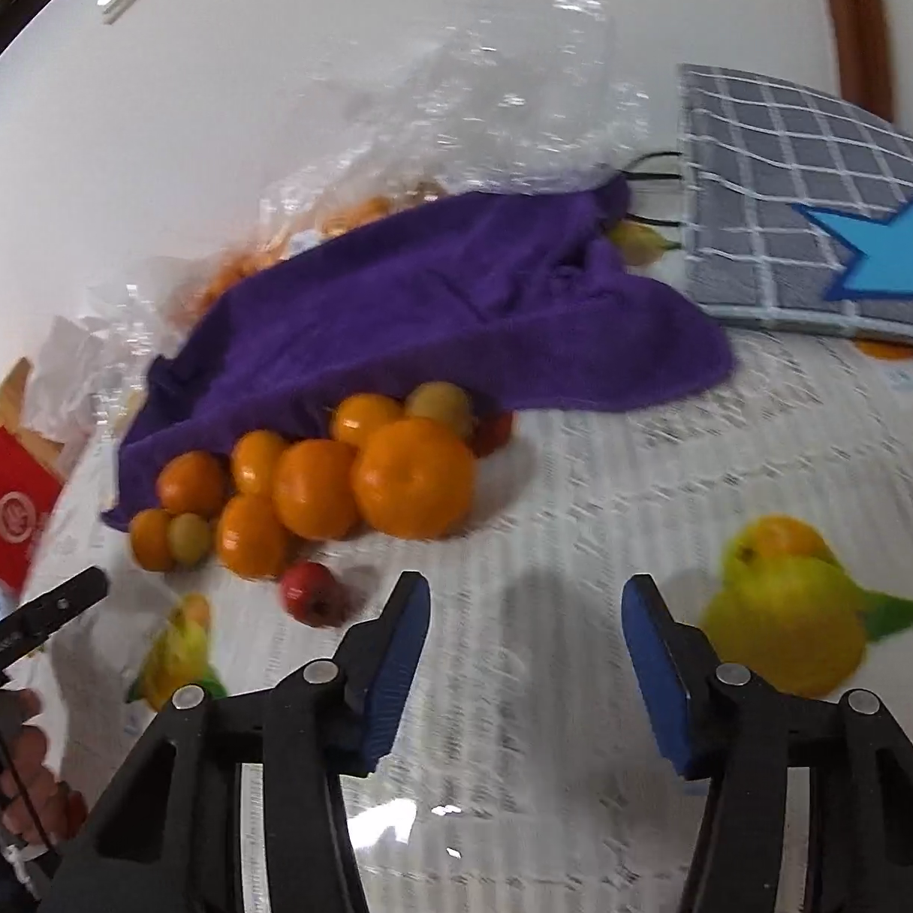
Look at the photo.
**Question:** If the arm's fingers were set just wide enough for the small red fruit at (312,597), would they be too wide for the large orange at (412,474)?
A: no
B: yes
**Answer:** A: no

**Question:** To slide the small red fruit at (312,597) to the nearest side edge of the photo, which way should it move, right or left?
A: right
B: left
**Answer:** B: left

